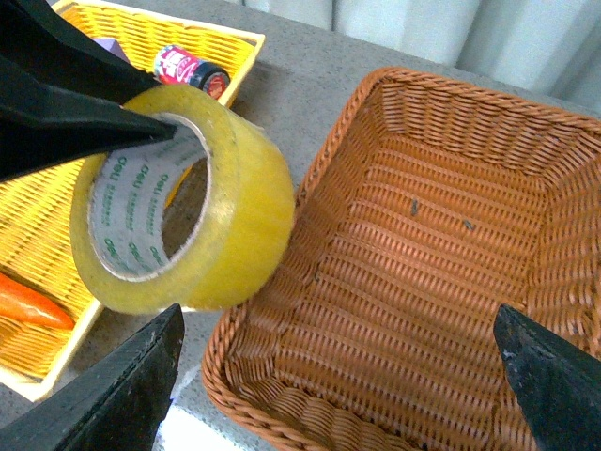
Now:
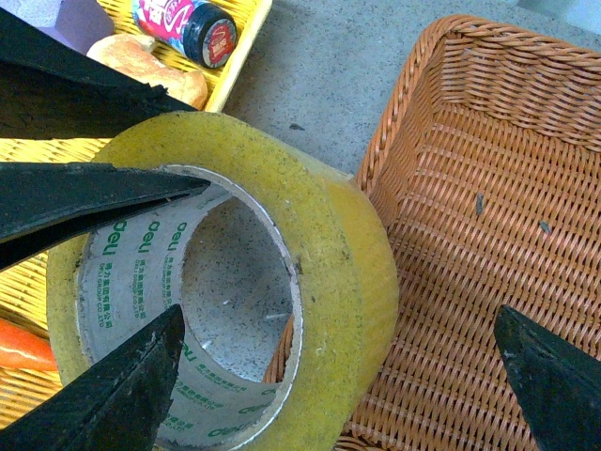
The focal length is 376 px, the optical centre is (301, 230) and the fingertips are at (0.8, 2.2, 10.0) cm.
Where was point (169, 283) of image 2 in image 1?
[152, 217]
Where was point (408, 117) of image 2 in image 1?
[351, 137]
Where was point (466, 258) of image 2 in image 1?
[402, 249]
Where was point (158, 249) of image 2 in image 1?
[146, 189]
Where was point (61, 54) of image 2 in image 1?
[101, 52]
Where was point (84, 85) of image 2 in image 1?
[110, 69]
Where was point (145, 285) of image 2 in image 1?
[135, 210]
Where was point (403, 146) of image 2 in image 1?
[348, 158]
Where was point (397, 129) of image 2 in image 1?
[339, 143]
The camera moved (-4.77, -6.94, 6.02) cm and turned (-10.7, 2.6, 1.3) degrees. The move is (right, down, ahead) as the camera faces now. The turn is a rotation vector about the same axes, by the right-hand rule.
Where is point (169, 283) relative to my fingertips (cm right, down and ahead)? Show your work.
In image 1: (152, 217)
Lens distortion: small
Without the rotation = (152, 217) rotated by (10.7, -2.6, -1.3) degrees = (127, 148)
Parallax in y = 148 - 283 = -135 px
Pixels from centre = 148 - 230 = -82 px
Depth = (focal length * move down - pixels from centre * move ahead) / parallax = (376 * (-6.94) - (-82) * 6.02) / (-135) = (-2609.44 - (-493.64)) / (-135) = -2115.8 / (-135) = 15.7 cm
Right of the camera = (x - centre x) * depth / focal length = (169 - 301) * 15.7 / 376 = -5.5 cm
Down from the camera = (y - centre y) * depth / focal length = (283 - 230) * 15.7 / 376 = 2.2 cm
From the fingertips = (right, down, depth) - fingertips = (-5.5, 2.2, 15.7) - (0.8, 2.2, 10.0) = (-6.3, 0.0, 5.7) cm
Is that point where the fingertips would close? no
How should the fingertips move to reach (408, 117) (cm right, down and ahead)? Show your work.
In image 1: (351, 137)
Lens distortion: small
Without the rotation = (351, 137) rotated by (10.7, -2.6, -1.3) degrees = (333, 58)
Parallax in x = 333 - 408 = -75 px
Pixels from centre = 333 - 301 = 32 px
Depth = (focal length * move right - pixels from centre * move ahead) / parallax = (376 * (-4.77) - 32 * 6.02) / (-75) = (-1793.52 - 192.64) / (-75) = -1986.16 / (-75) = 26.5 cm
Right of the camera = (x - centre x) * depth / focal length = (408 - 301) * 26.5 / 376 = 7.5 cm
Down from the camera = (y - centre y) * depth / focal length = (117 - 230) * 26.5 / 376 = -8.0 cm
From the fingertips = (right, down, depth) - fingertips = (7.5, -8.0, 26.5) - (0.8, 2.2, 10.0) = (6.7, -10.2, 16.5) cm
Is that point where the fingertips would close? no
